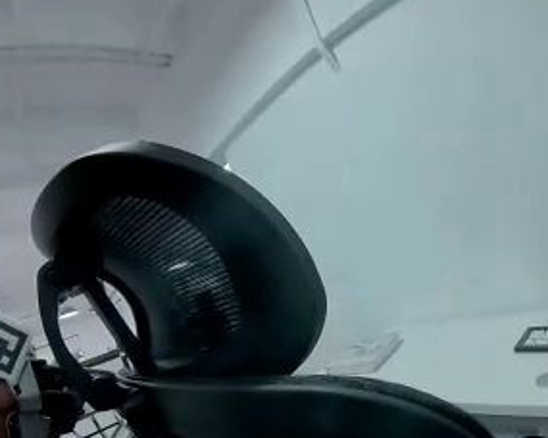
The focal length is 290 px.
Need to know the nearer one: pixel (381, 352) or the desk at (497, 371).
the desk at (497, 371)
Need to know the nearer one: pixel (245, 73) or pixel (160, 116).
pixel (245, 73)
Need to know the nearer one: pixel (218, 72) or pixel (423, 135).
pixel (423, 135)
Need to know the nearer one: pixel (522, 223) or pixel (289, 170).
pixel (522, 223)
